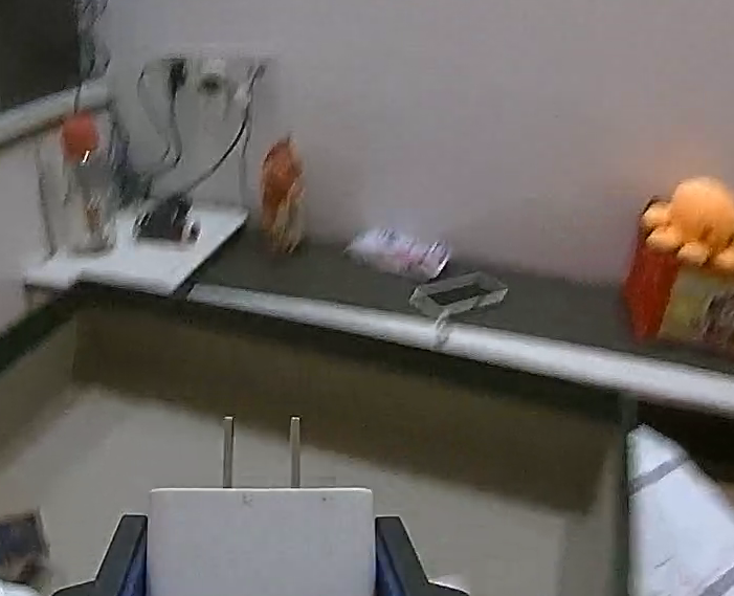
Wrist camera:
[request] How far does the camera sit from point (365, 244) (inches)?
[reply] Approximately 50.0 inches.
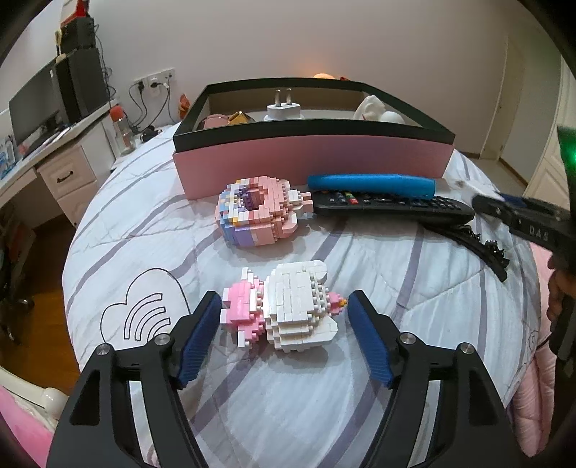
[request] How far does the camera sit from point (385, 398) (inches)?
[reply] Approximately 3.0 inches.
